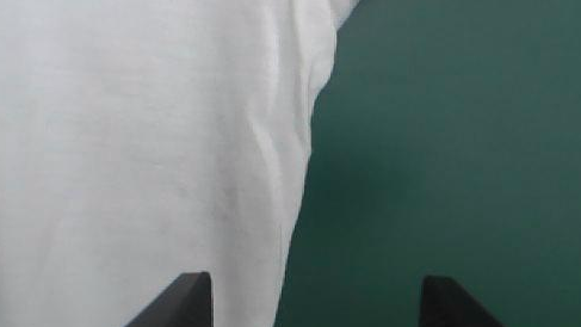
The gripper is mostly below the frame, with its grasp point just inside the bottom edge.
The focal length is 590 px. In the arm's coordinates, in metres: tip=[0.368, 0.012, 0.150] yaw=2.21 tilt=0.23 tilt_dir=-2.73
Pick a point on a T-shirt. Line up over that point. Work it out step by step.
T-shirt: pixel (109, 82)
Where the gripper would land: (301, 225)
Gap right in the picture ≈ -0.062 m
Gap up in the picture ≈ 0.046 m
Picture right, in the arm's axes = (cos(yaw), sin(yaw)) = (cos(2.21), sin(2.21)) = (-0.597, 0.803)
Picture up, in the arm's axes = (-sin(yaw), cos(yaw)) = (-0.803, -0.597)
Move = gap right × picture right + gap up × picture up = -0.062 × (-0.597, 0.803) + 0.046 × (-0.803, -0.597) = (0.000, -0.077) m
New position = tip + move = (0.368, 0.012) + (0.000, -0.077) = (0.368, -0.065) m
Length of the move = √(0.000² + (-0.077)²) = 0.077 m
Already lined up (within 0.02 m)? 0.077 ≥ 0.02, so no
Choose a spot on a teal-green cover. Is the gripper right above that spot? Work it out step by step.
Teal-green cover: pixel (527, 82)
Where the gripper would land: (301, 225)
Gap right in the picture ≈ 0.075 m
Gap up in the picture ≈ 0.049 m
Picture right, in the arm's axes = (cos(yaw), sin(yaw)) = (cos(2.21), sin(2.21)) = (-0.597, 0.803)
Picture up, in the arm's axes = (-sin(yaw), cos(yaw)) = (-0.803, -0.597)
Move = gap right × picture right + gap up × picture up = 0.075 × (-0.597, 0.803) + 0.049 × (-0.803, -0.597) = (-0.084, 0.031) m
New position = tip + move = (0.368, 0.012) + (-0.084, 0.031) = (0.284, 0.043) m
Length of the move = √((-0.084)² + 0.031²) = 0.090 m
Lined up (within 0.02 m)? 0.090 ≥ 0.02, so no
